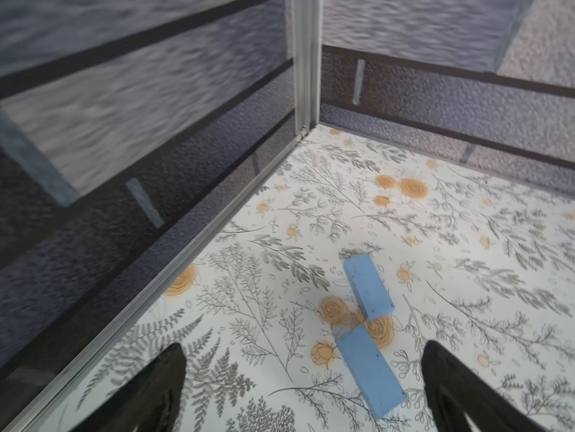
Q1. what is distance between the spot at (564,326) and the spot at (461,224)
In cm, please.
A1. Close to 12.9cm.

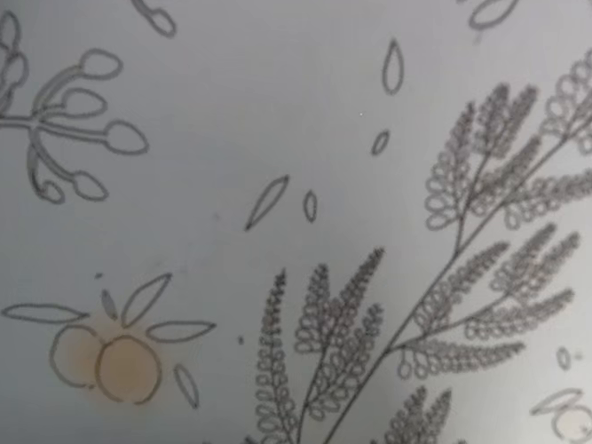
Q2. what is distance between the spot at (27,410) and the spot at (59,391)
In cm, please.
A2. Close to 0.7cm.

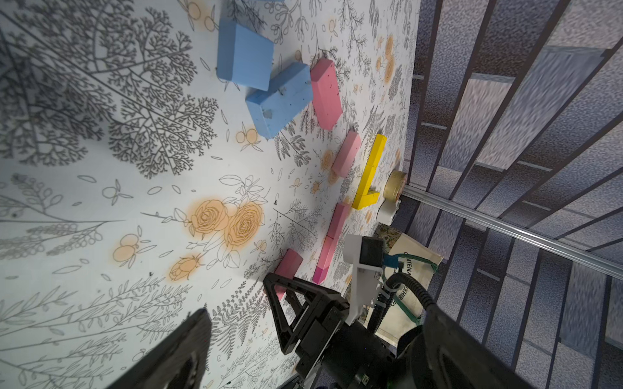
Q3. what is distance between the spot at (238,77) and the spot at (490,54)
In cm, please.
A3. Close to 52.9cm.

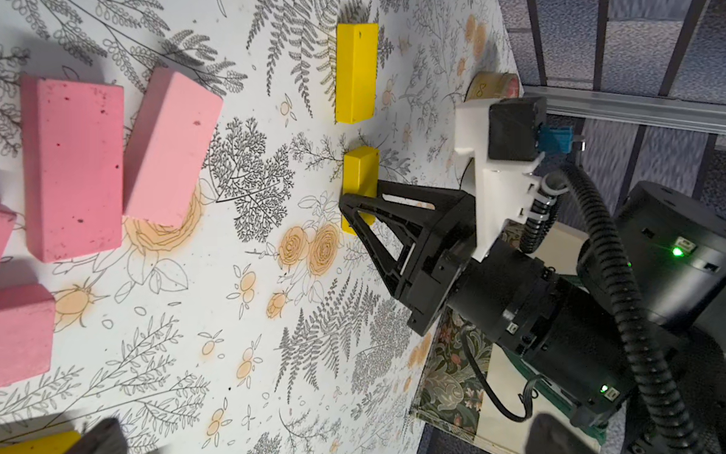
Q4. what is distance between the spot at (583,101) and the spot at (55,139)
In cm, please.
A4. Close to 82.8cm.

